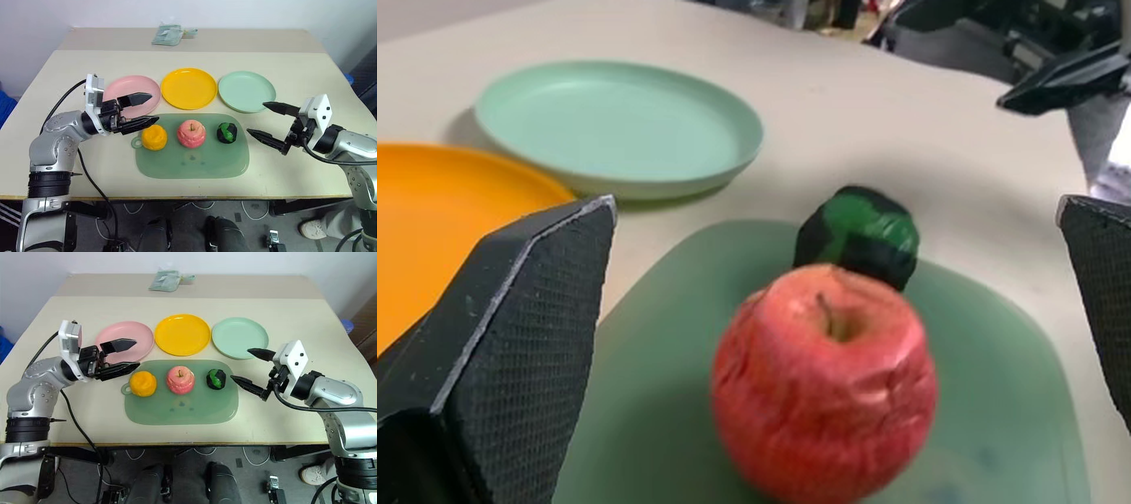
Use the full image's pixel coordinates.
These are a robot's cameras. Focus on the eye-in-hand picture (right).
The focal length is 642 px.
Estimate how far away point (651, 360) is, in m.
0.265
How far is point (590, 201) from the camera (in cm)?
9.2
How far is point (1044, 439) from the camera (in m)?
0.268
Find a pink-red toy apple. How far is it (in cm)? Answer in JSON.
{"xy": [823, 384], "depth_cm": 18.7}
